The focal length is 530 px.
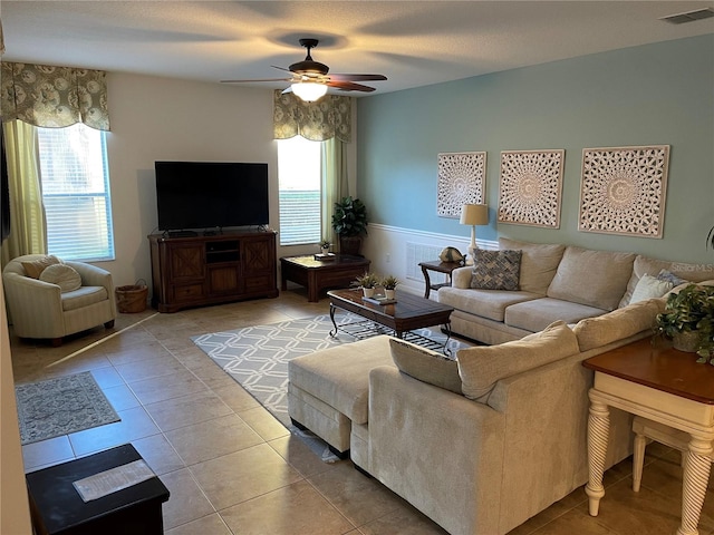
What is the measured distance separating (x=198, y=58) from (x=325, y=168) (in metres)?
2.90

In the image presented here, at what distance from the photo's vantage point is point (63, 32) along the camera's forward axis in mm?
4203

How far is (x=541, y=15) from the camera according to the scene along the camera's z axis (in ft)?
11.8

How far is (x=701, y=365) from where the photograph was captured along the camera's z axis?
2.46 metres

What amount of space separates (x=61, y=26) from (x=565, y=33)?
12.6 ft

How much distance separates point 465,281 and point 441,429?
125 inches

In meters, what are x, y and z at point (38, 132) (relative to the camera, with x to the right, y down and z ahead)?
(-3.43, -1.46, 5.71)

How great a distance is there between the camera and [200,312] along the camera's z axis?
6281 mm

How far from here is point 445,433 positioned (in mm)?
2281

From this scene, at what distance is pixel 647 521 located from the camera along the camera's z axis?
2.56 metres

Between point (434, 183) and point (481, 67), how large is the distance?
1622mm

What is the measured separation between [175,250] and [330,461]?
12.7 ft

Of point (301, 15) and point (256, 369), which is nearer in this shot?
point (301, 15)

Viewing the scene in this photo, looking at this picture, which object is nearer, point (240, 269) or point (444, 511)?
point (444, 511)

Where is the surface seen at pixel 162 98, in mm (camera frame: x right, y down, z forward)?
(-2320, -2014, 6328)

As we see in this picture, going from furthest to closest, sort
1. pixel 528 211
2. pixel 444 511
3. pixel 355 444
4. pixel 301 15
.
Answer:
pixel 528 211, pixel 301 15, pixel 355 444, pixel 444 511

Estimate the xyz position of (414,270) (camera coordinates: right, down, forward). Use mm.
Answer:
(767, 37, 7090)

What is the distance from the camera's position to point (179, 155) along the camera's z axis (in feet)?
21.5

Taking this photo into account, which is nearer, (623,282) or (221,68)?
(623,282)

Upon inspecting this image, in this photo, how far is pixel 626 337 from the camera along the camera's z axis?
2754 mm

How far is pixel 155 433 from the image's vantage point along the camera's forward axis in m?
3.42

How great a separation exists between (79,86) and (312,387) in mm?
4684

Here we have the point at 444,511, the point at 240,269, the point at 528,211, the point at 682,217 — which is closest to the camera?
the point at 444,511
